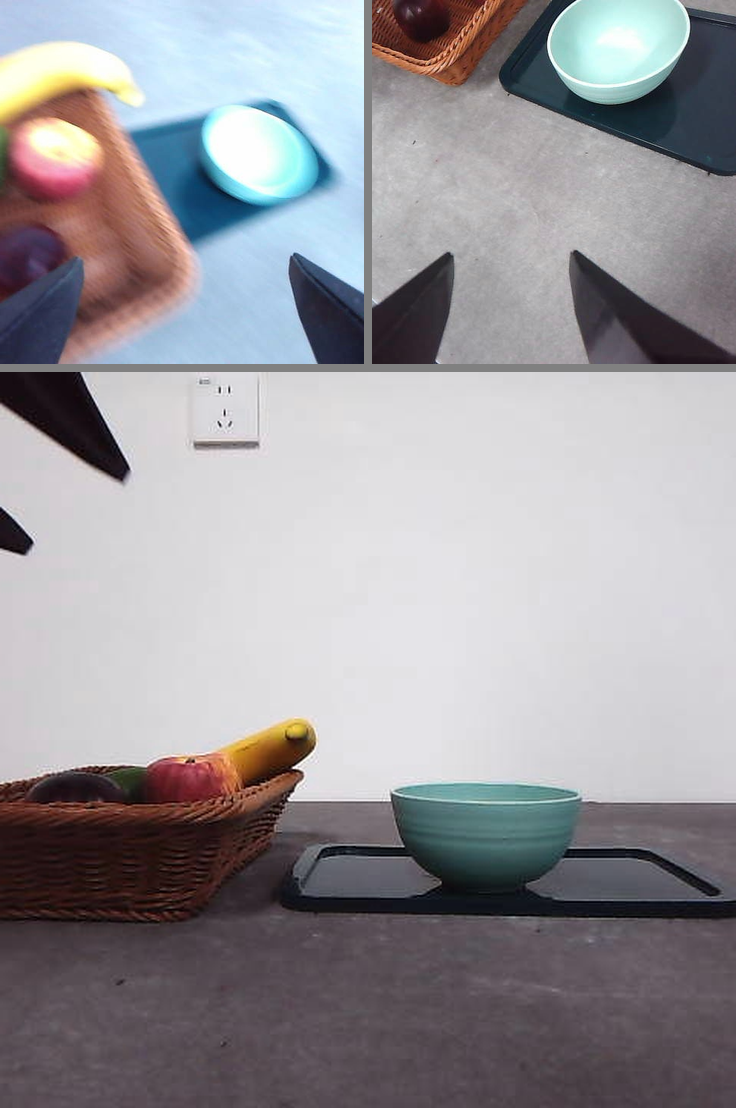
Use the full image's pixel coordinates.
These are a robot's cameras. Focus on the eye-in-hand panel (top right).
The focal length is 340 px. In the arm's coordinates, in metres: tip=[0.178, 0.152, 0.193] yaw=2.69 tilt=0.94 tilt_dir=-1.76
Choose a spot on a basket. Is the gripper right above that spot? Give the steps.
Basket: at (443, 57)
Going straight down, the gripper lands at: (584, 324)
Offset right in the image ≈ -0.104 m
Offset up in the image ≈ 0.246 m
Image right, in the arm's axes = (cos(yaw), sin(yaw)) = (cos(2.69), sin(2.69)) = (-0.900, 0.436)
Image up, in the arm's axes = (-sin(yaw), cos(yaw)) = (-0.436, -0.900)
Move = offset right × image right + offset up × image up = -0.104 × (-0.900, 0.436) + 0.246 × (-0.436, -0.900) = (-0.014, -0.267) m
Target = tip + move = (0.178, 0.152) + (-0.014, -0.267) = (0.164, -0.115) m
Length of the move = √((-0.014)² + (-0.267)²) = 0.267 m
Lined up (within 0.02 m)? 0.267 ≥ 0.02, so no
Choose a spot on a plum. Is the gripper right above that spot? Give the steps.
Plum: at (422, 16)
Going straight down, the gripper lands at: (584, 324)
Offset right in the image ≈ -0.147 m
Offset up in the image ≈ 0.343 m
Image right, in the arm's axes = (cos(yaw), sin(yaw)) = (cos(2.69), sin(2.69)) = (-0.900, 0.436)
Image up, in the arm's axes = (-sin(yaw), cos(yaw)) = (-0.436, -0.900)
Move = offset right × image right + offset up × image up = -0.147 × (-0.900, 0.436) + 0.343 × (-0.436, -0.900) = (-0.017, -0.373) m
Target = tip + move = (0.178, 0.152) + (-0.017, -0.373) = (0.161, -0.221) m
Length of the move = √((-0.017)² + (-0.373)²) = 0.373 m
Lined up (within 0.02 m)? 0.373 ≥ 0.02, so no
